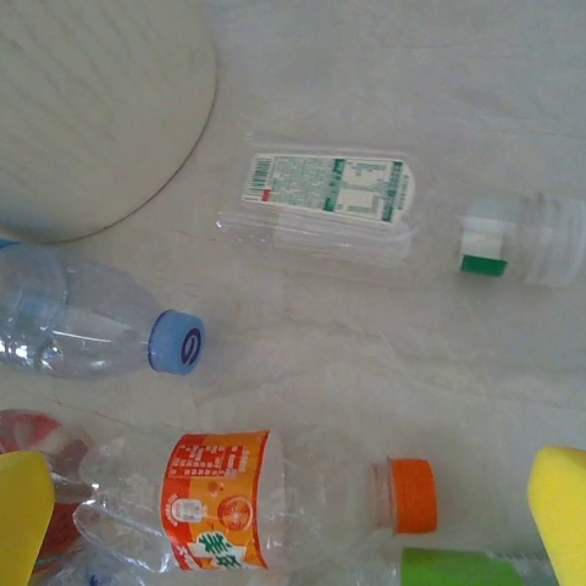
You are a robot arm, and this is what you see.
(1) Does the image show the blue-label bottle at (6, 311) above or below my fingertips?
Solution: Above.
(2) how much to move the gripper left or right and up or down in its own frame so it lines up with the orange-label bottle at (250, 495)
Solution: 0.014 m to the left, then 0.083 m down.
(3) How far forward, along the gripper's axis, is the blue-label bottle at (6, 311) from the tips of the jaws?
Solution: Roughly 0.152 m.
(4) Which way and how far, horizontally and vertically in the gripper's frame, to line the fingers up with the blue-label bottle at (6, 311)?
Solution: 0.146 m to the left, then 0.046 m down.
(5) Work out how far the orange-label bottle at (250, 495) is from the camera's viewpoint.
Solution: Roughly 0.190 m.
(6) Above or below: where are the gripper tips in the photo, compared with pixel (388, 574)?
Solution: Above.
